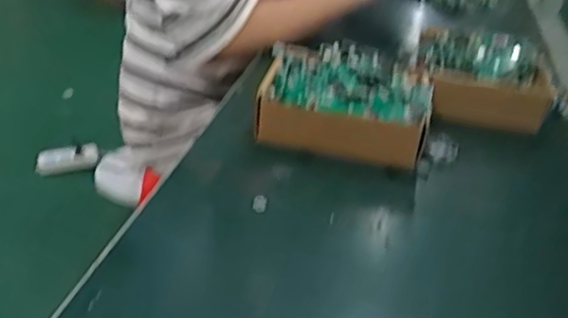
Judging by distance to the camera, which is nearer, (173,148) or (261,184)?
(261,184)

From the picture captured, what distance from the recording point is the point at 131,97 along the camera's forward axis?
3.238 feet

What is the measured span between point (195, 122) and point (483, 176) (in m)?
0.466

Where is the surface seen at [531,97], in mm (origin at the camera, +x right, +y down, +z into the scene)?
(258, -64, 643)

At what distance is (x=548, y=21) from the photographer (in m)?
1.050

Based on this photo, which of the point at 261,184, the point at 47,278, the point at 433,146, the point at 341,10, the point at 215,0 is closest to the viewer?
the point at 261,184

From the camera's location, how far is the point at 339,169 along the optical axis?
581 mm

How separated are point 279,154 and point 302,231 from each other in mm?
108

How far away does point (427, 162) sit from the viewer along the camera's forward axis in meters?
0.606

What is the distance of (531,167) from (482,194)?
65mm

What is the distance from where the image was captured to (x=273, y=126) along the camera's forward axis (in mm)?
610

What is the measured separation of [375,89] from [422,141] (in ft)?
0.219

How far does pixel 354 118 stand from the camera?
59.3cm

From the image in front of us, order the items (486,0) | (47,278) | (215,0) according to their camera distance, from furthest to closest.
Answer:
1. (47,278)
2. (486,0)
3. (215,0)

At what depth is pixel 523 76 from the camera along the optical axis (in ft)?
2.210

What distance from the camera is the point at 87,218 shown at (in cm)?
166.0

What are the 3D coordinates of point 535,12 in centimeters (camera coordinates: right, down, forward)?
(43.3, -25.2, 106.3)

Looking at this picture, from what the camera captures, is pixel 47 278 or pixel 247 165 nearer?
pixel 247 165

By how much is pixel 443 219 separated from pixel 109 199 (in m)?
1.279

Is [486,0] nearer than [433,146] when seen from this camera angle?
No

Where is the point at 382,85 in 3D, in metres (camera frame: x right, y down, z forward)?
(0.096, -0.071, 0.599)

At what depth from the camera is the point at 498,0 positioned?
106.9 cm

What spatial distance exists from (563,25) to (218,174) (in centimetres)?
75.3
